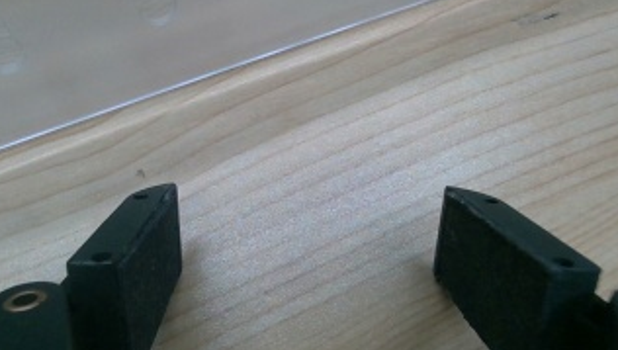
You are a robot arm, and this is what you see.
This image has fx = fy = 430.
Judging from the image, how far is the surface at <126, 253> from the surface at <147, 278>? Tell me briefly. Approximately 1.2 centimetres.
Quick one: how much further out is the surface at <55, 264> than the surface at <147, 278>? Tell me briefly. About 5.5 centimetres further away.
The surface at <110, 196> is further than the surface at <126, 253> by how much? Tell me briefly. Something like 8.1 centimetres.
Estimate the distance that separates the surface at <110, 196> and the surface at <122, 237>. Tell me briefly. They're about 8.6 centimetres apart.
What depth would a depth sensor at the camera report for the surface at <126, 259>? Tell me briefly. Its depth is about 6.8 centimetres.
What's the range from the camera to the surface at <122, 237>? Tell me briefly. It's roughly 7.4 centimetres from the lens.
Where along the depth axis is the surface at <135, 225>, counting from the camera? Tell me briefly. Somewhere near 7.9 centimetres.
